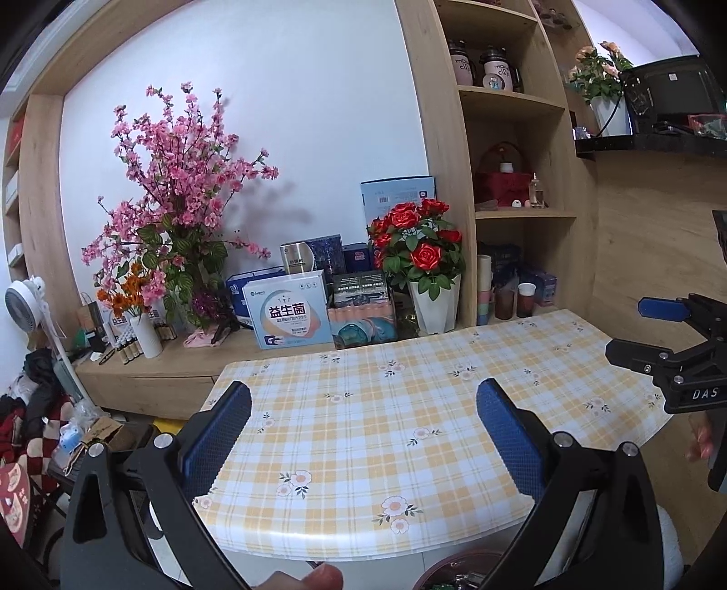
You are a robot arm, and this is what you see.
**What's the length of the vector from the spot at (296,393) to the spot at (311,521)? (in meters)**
0.354 m

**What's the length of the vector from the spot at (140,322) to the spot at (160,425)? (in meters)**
0.496 m

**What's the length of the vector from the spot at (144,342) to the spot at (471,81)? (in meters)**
1.664 m

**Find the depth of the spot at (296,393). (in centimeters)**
About 65.6 cm from the camera.

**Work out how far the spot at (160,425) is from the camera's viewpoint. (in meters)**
I'd estimate 0.958 m.

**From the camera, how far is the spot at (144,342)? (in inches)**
I'd estimate 37.2 in.

